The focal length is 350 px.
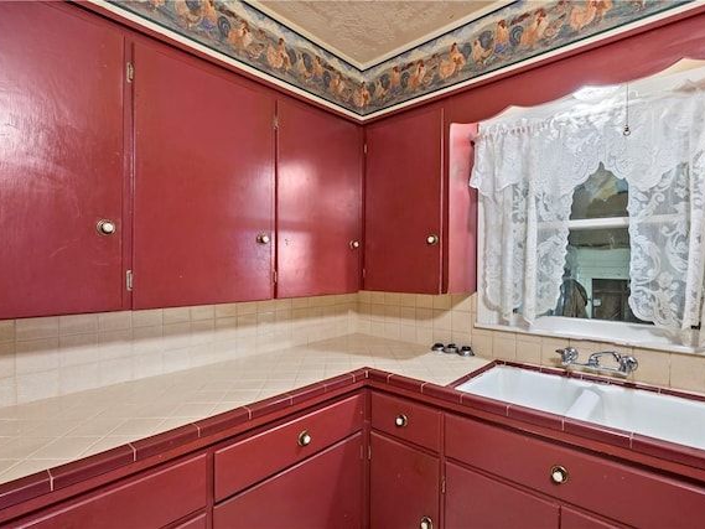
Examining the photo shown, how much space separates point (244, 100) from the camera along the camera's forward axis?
1378 mm

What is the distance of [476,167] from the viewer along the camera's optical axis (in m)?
1.70

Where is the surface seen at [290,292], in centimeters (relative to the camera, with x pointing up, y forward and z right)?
(-12, 155, -27)

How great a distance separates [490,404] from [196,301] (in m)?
1.07

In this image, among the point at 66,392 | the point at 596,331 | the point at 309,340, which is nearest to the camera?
the point at 66,392

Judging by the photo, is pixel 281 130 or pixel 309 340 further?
pixel 309 340

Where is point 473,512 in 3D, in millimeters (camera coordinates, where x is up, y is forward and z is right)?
(-853, 1202, 419)

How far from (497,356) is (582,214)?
76cm

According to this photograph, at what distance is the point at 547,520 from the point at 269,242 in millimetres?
1341

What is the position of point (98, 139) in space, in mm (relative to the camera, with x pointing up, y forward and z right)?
(363, 1049, -734)

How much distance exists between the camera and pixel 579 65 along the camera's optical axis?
3.95 ft

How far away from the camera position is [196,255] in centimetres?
126

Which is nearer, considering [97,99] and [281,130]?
[97,99]

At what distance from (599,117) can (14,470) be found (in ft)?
6.95

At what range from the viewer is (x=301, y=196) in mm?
1586

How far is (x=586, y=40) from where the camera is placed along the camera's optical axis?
1171mm

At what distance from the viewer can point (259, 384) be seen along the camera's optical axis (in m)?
1.35

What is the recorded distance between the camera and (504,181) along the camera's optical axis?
1.63 m

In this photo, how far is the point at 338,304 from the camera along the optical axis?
222cm

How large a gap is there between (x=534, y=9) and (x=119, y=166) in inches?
60.9

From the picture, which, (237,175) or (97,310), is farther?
(237,175)

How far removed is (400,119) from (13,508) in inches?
71.5

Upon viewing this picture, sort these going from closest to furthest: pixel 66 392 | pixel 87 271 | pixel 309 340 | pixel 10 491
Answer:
pixel 10 491
pixel 87 271
pixel 66 392
pixel 309 340
